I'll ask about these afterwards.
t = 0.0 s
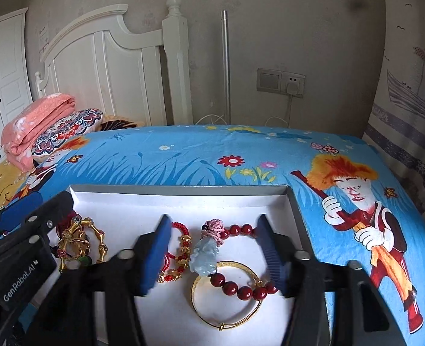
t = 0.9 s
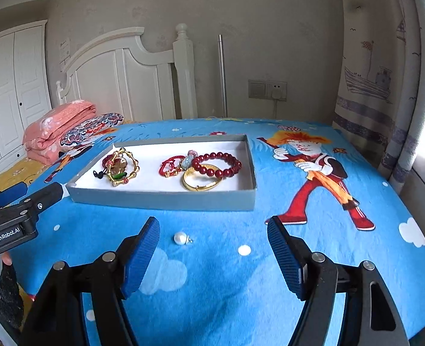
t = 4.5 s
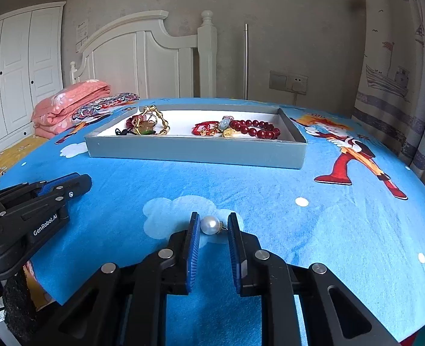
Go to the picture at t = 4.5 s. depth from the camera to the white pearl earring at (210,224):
12.1 centimeters
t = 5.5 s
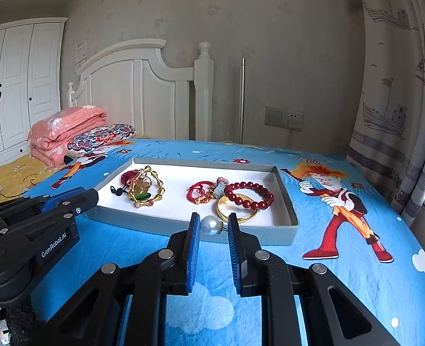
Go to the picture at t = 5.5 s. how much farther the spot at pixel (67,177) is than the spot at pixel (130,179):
6.5 centimeters
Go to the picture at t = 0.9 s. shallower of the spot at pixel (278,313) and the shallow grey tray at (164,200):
The spot at pixel (278,313)
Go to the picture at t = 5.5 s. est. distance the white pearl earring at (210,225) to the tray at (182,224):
8.9 centimeters
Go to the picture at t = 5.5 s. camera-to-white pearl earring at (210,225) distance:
12.1 centimeters
